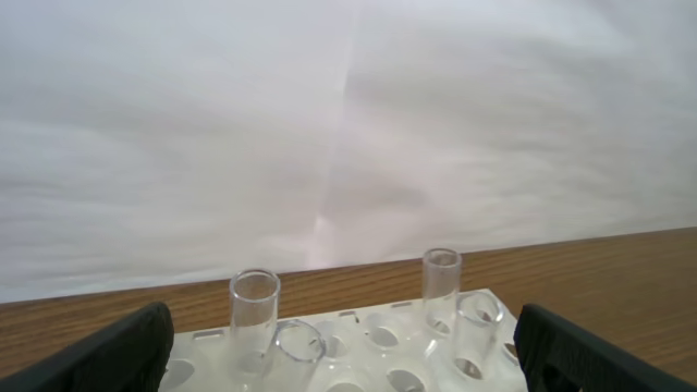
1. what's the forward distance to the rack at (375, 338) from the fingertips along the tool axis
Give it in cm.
About 5 cm along the axis.
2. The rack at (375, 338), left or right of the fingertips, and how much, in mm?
13 mm right or so.
